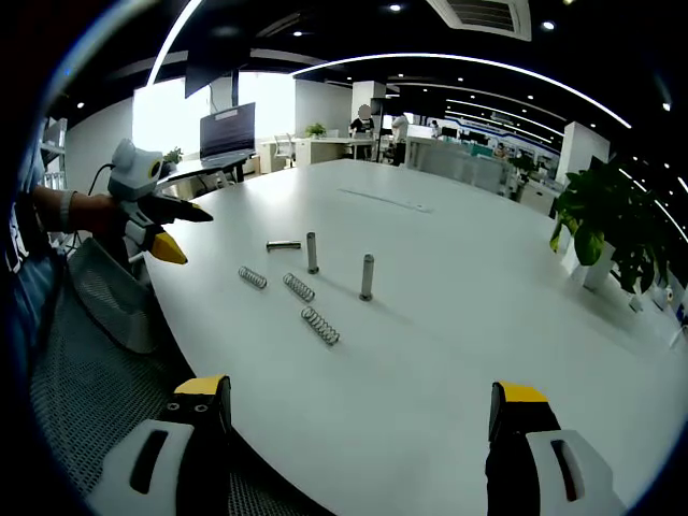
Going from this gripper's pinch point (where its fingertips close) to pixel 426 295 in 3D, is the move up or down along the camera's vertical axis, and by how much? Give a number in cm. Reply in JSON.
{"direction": "up", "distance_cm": 3.3}

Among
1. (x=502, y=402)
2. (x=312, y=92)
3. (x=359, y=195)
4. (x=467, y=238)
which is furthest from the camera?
(x=312, y=92)

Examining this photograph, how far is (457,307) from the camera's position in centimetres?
27.3

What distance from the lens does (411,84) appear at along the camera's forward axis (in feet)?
11.91

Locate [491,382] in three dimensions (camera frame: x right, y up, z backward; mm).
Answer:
(140, -111, -183)

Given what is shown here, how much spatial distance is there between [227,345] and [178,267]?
225 millimetres

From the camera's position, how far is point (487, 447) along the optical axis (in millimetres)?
127

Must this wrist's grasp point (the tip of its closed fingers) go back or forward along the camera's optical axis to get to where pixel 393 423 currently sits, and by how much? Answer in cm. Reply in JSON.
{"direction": "forward", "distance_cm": 3.2}

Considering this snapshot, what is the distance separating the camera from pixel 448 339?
0.23m

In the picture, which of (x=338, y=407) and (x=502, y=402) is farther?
(x=338, y=407)

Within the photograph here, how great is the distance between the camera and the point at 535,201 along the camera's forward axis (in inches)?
75.72

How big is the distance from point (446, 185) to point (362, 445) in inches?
38.02

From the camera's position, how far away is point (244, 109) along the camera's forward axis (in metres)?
0.71

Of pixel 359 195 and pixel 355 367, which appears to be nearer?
pixel 355 367

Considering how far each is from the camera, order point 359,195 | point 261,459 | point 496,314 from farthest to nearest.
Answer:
1. point 359,195
2. point 496,314
3. point 261,459

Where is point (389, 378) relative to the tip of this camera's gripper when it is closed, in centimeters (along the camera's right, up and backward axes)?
(2.9, -3.5, -6.8)

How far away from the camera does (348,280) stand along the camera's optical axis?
312mm

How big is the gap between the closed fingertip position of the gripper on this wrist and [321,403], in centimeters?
7.4

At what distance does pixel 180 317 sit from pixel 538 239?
822 mm

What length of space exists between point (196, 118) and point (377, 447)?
437.7 centimetres

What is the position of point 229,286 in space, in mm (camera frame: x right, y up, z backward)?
(-176, -18, -287)

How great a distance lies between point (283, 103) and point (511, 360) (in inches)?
193.41

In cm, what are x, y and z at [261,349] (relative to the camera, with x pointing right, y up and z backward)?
(-9.5, -7.8, -21.1)

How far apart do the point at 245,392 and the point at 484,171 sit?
1231mm

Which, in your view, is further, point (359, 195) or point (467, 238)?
point (359, 195)

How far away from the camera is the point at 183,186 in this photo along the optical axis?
99.88 inches

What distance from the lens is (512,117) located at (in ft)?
11.87
